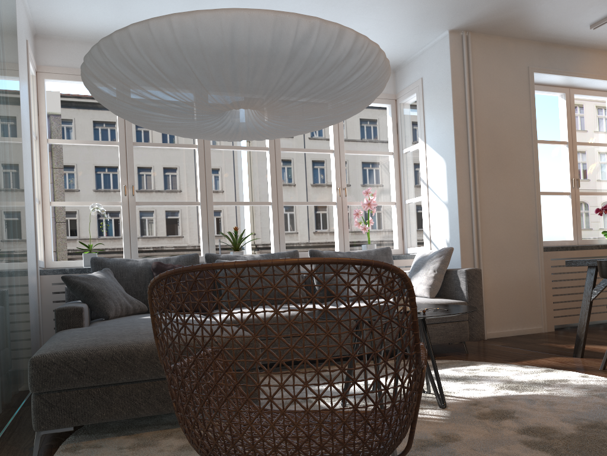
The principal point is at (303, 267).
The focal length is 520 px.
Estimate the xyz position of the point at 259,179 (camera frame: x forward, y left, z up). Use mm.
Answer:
(55564, 4681, 9300)

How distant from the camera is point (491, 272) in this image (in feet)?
15.8

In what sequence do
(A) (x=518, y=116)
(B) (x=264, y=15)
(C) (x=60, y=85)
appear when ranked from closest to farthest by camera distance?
(B) (x=264, y=15)
(A) (x=518, y=116)
(C) (x=60, y=85)

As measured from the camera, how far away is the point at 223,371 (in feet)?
4.03

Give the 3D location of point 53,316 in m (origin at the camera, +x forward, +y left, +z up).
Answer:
(4.11, 1.96, -0.39)

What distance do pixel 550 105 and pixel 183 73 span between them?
73.4ft

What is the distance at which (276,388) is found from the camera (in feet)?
10.2

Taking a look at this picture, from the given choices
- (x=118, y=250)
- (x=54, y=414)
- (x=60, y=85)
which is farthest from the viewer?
(x=118, y=250)

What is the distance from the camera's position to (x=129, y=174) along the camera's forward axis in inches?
182

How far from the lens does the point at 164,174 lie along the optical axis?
5805cm

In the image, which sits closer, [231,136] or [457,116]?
[231,136]

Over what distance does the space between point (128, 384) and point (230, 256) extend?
2196 mm

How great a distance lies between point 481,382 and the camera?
2980mm

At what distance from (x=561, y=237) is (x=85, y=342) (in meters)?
21.5

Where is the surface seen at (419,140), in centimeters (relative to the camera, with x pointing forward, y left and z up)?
(521, -116, 126)

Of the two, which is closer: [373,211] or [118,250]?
[373,211]

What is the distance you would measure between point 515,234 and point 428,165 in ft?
3.42

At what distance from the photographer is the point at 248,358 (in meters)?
2.40

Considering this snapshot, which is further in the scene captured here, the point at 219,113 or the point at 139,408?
the point at 219,113

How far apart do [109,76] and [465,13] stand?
11.1 feet

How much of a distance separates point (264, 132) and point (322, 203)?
8.18 feet

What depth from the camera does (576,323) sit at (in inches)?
210

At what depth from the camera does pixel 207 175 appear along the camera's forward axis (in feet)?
16.0
